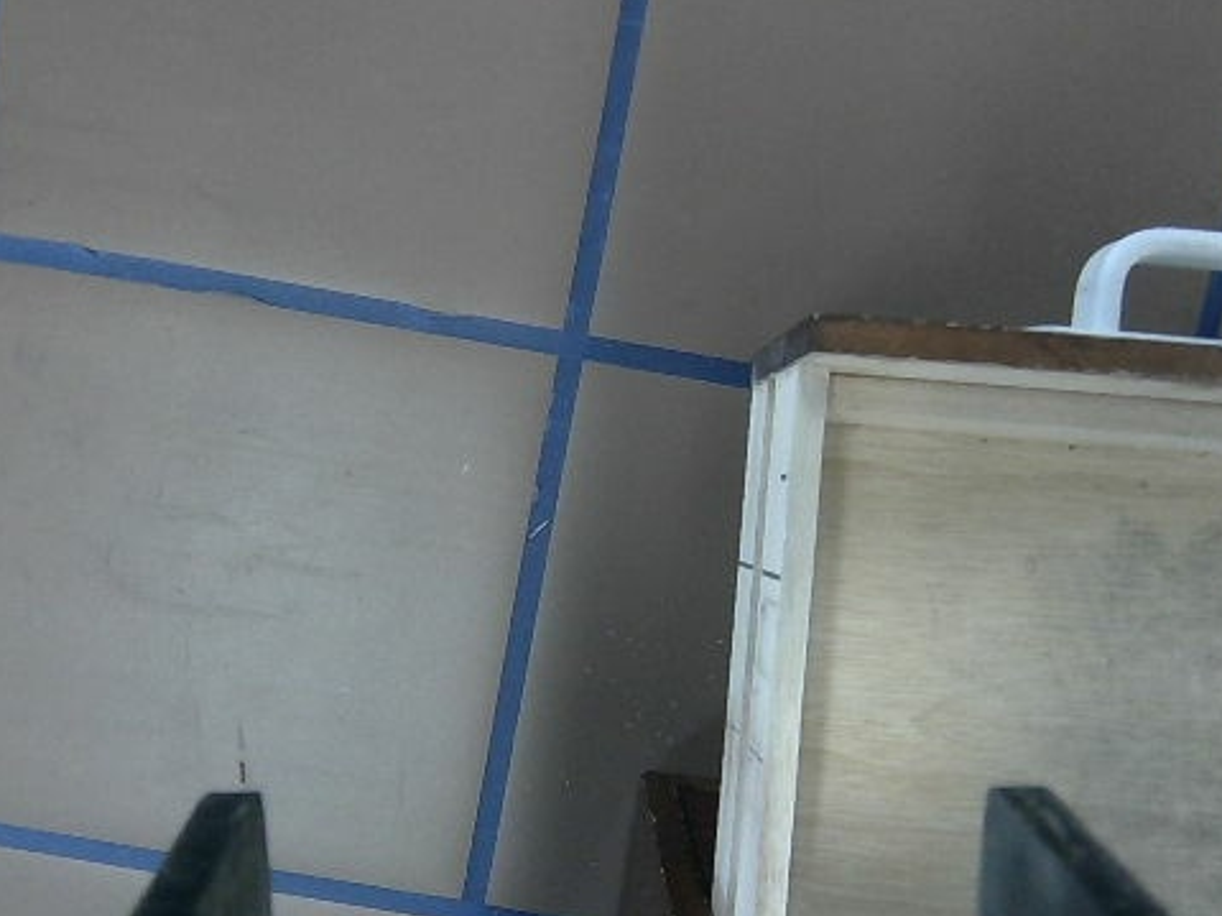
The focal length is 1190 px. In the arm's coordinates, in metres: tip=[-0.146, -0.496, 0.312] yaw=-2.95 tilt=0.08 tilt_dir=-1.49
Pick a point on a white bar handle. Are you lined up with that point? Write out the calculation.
White bar handle: at (1167, 246)
Going straight down, the gripper lands at: (579, 508)
Offset right in the picture ~ 0.176 m
Offset up in the picture ~ 0.090 m
Picture right, in the arm's axes = (cos(yaw), sin(yaw)) = (cos(-2.95), sin(-2.95)) = (-0.982, -0.190)
Picture up, in the arm's axes = (-sin(yaw), cos(yaw)) = (0.190, -0.982)
Move = offset right * picture right + offset up * picture up = 0.176 * (-0.982, -0.190) + 0.090 * (0.190, -0.982) = (-0.156, -0.122) m
New position = tip + move = (-0.146, -0.496) + (-0.156, -0.122) = (-0.302, -0.618) m
Distance to move = sqrt((-0.156)**2 + (-0.122)**2) = 0.198 m
Lined up (within 0.02 m)? 0.198 >= 0.02, so no
